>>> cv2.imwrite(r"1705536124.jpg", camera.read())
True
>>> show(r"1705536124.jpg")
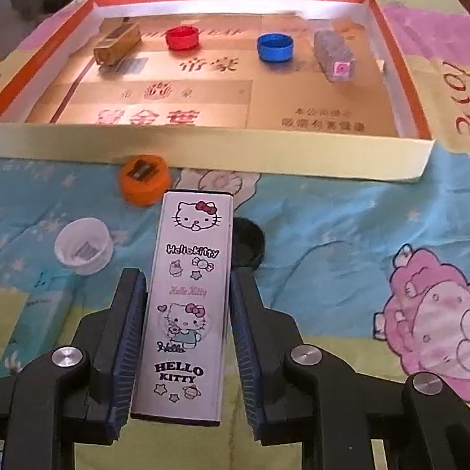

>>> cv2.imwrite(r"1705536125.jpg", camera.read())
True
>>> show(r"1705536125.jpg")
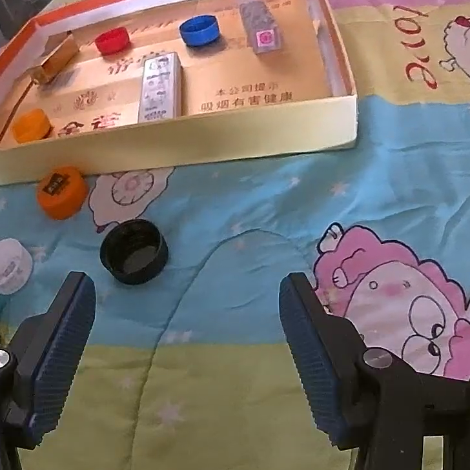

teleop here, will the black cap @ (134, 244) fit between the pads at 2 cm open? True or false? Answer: False
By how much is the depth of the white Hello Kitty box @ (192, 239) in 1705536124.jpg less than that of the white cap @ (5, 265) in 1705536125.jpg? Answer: 6.5 cm
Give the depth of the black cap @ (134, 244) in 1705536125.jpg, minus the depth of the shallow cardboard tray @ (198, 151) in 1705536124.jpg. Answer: -4.7 cm
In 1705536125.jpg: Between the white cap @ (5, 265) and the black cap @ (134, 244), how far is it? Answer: Approx. 7.5 cm
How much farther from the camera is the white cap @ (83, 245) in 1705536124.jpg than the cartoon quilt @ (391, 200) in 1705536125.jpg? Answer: 3.7 cm
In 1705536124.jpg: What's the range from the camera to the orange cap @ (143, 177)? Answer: Approx. 22.9 cm
